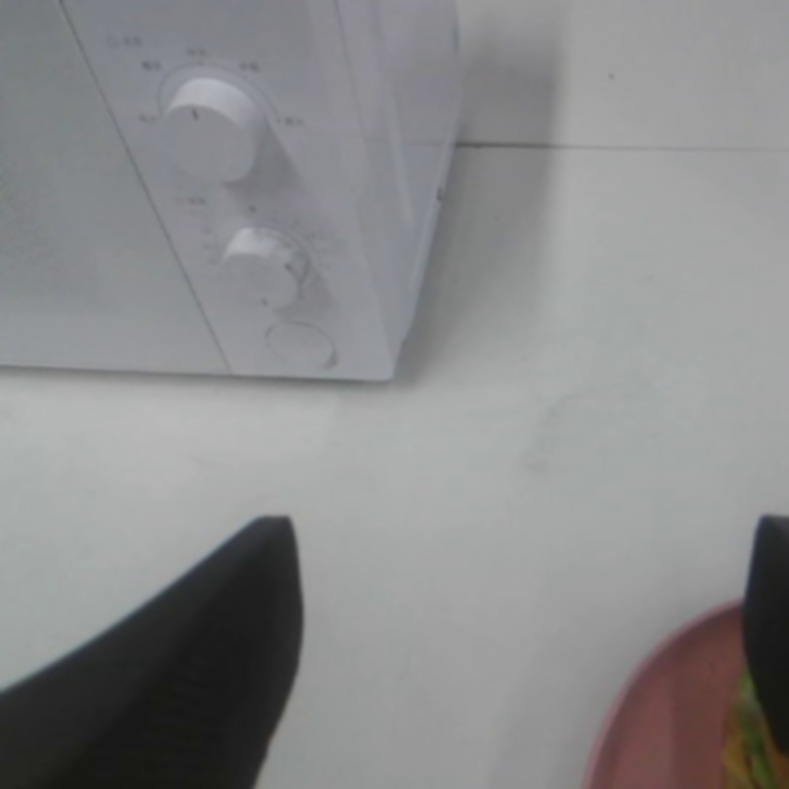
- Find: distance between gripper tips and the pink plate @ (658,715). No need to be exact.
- roughly 10 inches
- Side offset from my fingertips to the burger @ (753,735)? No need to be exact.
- right 3 inches
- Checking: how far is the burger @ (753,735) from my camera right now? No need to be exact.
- roughly 11 inches
